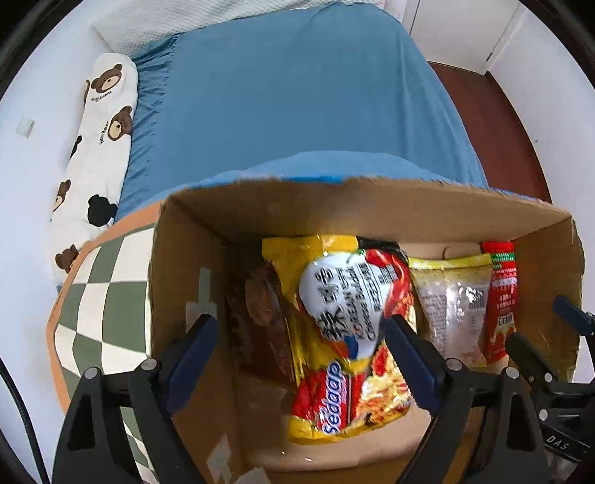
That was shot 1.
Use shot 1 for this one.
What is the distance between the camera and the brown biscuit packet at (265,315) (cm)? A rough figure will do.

16

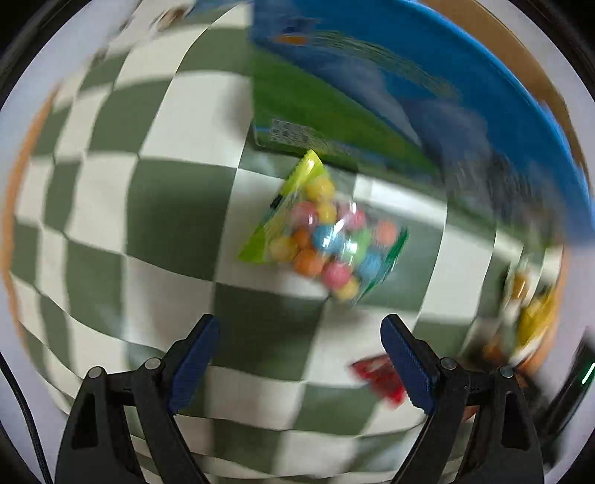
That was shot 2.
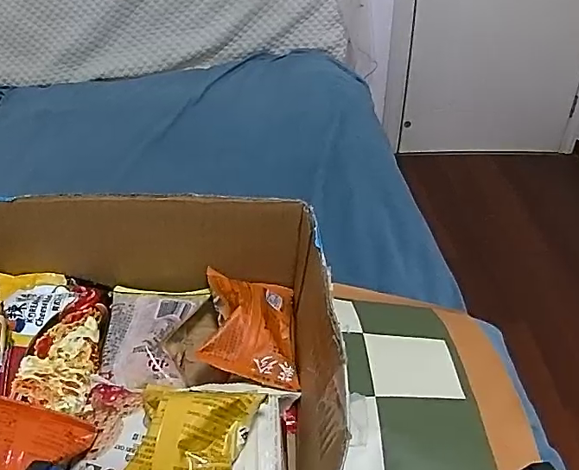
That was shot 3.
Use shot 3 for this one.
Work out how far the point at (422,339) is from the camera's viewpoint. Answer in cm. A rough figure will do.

46

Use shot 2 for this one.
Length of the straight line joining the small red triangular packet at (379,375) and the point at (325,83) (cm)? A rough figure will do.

19

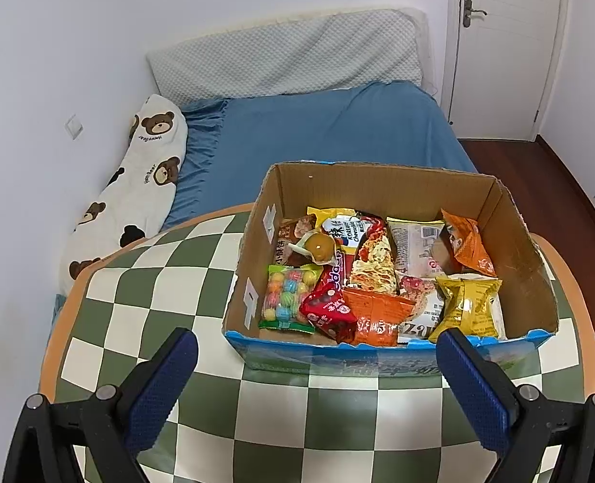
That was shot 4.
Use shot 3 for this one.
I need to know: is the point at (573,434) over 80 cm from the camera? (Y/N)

Y

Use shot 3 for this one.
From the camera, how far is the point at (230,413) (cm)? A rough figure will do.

31

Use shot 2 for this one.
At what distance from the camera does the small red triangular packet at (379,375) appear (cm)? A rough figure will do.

16

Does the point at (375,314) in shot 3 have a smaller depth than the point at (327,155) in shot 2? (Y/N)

N

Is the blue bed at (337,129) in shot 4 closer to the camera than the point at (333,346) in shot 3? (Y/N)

N

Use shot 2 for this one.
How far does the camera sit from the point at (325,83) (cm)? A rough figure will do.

6

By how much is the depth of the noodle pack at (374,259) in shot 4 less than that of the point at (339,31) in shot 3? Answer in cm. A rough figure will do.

126

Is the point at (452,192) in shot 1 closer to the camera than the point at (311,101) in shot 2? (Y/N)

N

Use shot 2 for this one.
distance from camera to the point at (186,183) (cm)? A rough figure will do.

13

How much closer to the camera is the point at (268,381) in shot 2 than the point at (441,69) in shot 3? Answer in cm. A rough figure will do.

169

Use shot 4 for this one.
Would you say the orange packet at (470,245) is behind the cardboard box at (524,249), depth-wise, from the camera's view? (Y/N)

Y

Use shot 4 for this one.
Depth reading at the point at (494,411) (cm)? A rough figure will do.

6

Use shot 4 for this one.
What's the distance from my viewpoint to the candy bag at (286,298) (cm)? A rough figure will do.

34

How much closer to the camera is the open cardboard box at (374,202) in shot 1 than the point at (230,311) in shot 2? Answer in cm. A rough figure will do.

3

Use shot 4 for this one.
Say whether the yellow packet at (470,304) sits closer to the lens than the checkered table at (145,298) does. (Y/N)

Y

